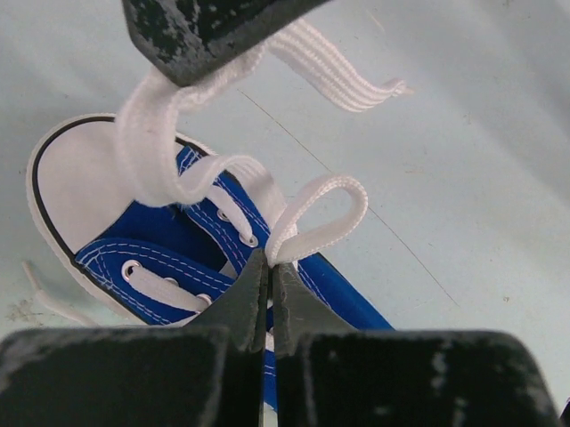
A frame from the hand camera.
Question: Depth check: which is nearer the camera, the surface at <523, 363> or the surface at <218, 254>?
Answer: The surface at <523, 363> sits closer.

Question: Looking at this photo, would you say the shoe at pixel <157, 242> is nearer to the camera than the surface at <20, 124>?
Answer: yes

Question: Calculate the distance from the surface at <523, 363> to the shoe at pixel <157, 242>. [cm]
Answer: Best guess: 15.0 cm.

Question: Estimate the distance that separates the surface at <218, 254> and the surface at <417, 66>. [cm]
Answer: About 20.5 cm apart.

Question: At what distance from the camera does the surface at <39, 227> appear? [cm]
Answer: It's roughly 16.8 cm from the lens.

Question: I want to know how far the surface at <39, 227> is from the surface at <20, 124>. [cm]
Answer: Looks like 7.0 cm.

